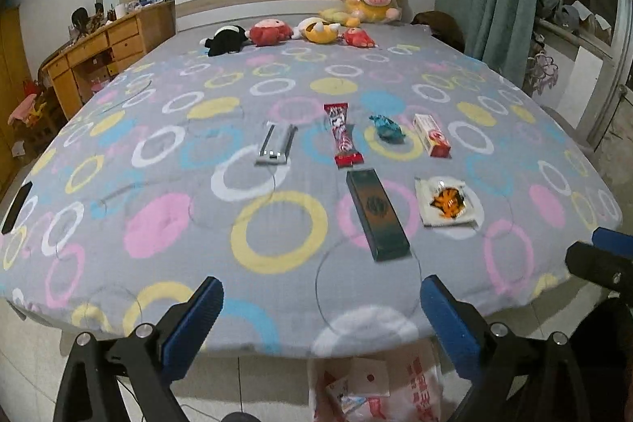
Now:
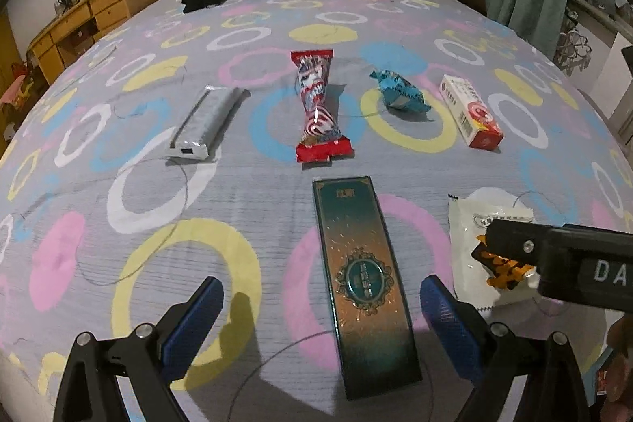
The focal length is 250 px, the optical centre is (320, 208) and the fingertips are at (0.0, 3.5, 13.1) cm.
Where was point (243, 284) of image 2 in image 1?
[317, 217]
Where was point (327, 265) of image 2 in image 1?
[360, 201]
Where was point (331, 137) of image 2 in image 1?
[352, 153]
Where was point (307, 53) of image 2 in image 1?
[333, 105]
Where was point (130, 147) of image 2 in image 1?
[218, 155]
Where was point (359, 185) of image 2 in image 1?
[369, 172]
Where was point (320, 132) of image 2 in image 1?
[346, 150]
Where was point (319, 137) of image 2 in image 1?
[346, 152]
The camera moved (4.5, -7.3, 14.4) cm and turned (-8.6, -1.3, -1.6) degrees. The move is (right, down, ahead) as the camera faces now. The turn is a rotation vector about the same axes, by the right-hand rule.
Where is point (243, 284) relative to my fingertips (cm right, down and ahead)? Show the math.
In image 1: (317, 217)
Lens distortion: small
Without the rotation = (317, 217) rotated by (8.6, 1.3, 1.6) degrees = (323, 179)
Shift in y = 179 - 284 = -105 px
Pixels from centre = 179 - 208 = -29 px
Depth = (focal length * move down - pixels from centre * move ahead) / shift = (250 * (-7.3) - (-29) * 14.4) / (-105) = (-1825 - (-417.6)) / (-105) = -1407.4 / (-105) = 13.4 cm
Right of the camera: about -4.4 cm
Down from the camera: about 4.3 cm
From the fingertips = (right, down, depth) - fingertips = (-4.4, 4.3, 13.4) - (0.0, 3.5, 13.1) = (-4.4, 0.8, 0.3) cm
Between the fingers? maybe
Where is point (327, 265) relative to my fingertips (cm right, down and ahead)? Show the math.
In image 1: (360, 201)
Lens distortion: small
Without the rotation = (360, 201) rotated by (8.6, 1.3, 1.6) degrees = (367, 164)
Shift in y = 164 - 265 = -101 px
Pixels from centre = 164 - 208 = -44 px
Depth = (focal length * move down - pixels from centre * move ahead) / shift = (250 * (-7.3) - (-44) * 14.4) / (-101) = (-1825 - (-633.6)) / (-101) = -1191.4 / (-101) = 11.8 cm
Right of the camera = (x - centre x) * depth / focal length = (327 - 320) * 11.8 / 250 = 0.3 cm
Down from the camera = (y - centre y) * depth / focal length = (265 - 208) * 11.8 / 250 = 2.7 cm
From the fingertips = (right, down, depth) - fingertips = (0.3, 2.7, 11.8) - (0.0, 3.5, 13.1) = (0.3, -0.8, -1.3) cm
Between the fingers? maybe
